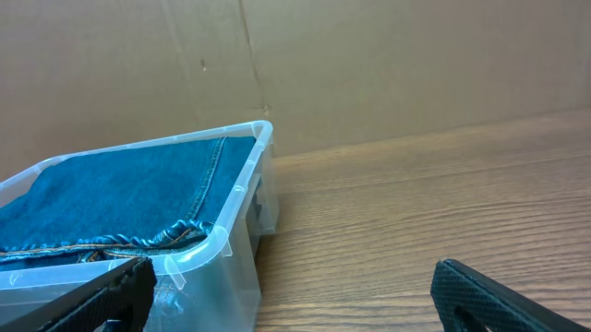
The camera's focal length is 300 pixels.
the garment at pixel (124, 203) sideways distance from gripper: Left 6.9 in
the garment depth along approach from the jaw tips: 7.5 in
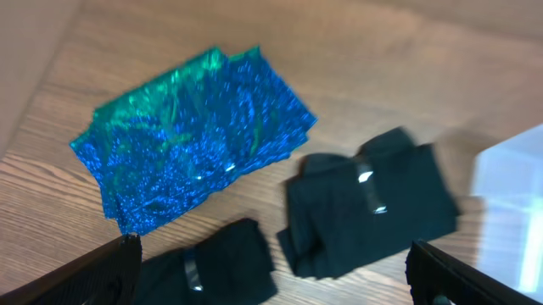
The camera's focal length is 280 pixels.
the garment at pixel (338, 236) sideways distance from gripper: Right 2.9 in
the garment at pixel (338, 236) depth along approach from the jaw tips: 6.6 in
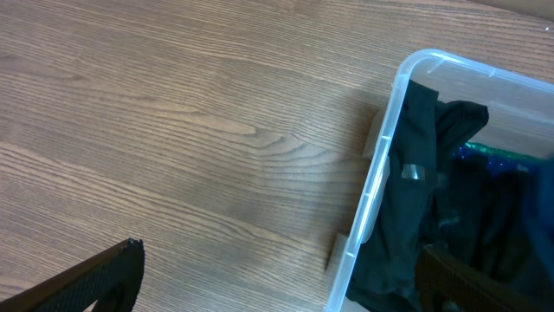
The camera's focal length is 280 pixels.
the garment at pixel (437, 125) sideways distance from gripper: Right 6.4 in
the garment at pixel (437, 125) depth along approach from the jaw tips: 7.9 in
